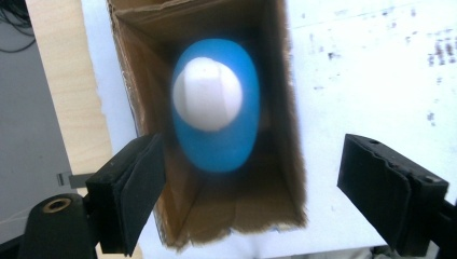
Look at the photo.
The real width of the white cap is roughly 3.2 centimeters.
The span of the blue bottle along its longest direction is 7.9 centimeters.
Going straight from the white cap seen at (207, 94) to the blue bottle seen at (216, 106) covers 0.7 centimeters.
